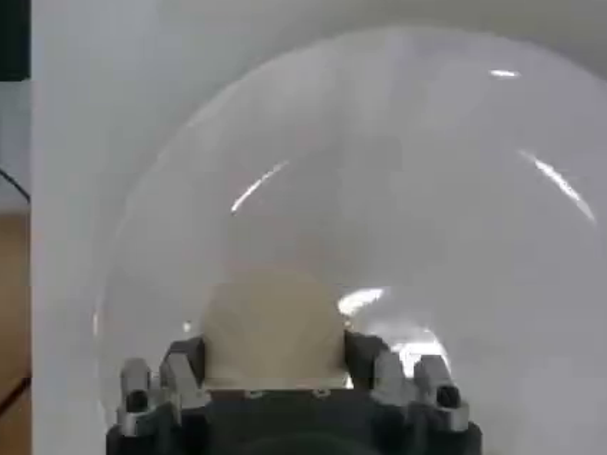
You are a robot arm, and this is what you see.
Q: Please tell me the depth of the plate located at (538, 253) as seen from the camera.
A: 25.3 centimetres
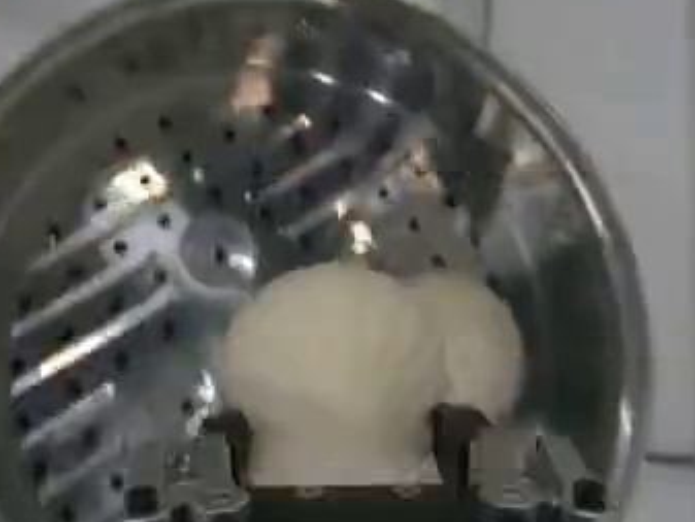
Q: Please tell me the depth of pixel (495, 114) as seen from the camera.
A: 31.4 centimetres
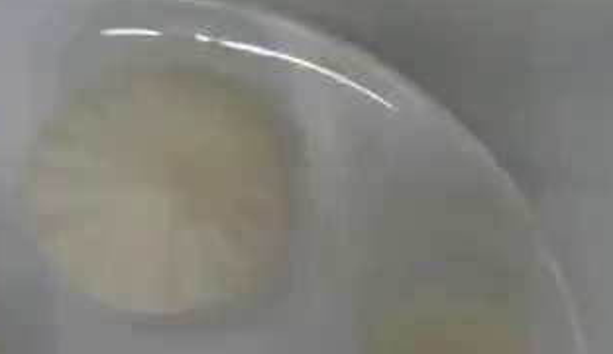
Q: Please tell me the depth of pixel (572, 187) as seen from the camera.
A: 25.8 centimetres
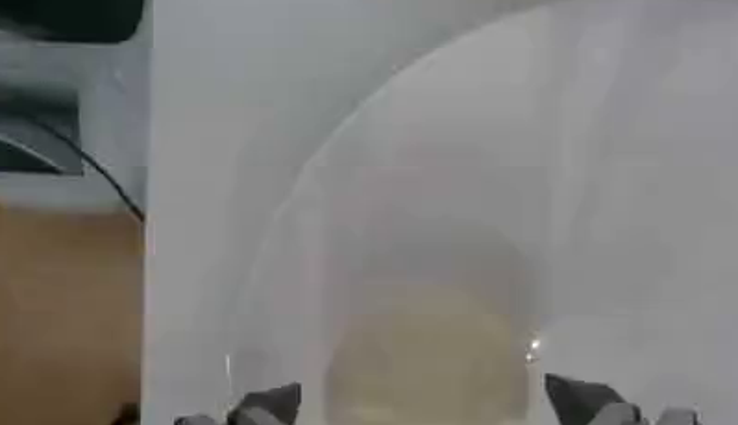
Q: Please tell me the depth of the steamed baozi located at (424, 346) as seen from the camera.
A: 23.7 centimetres
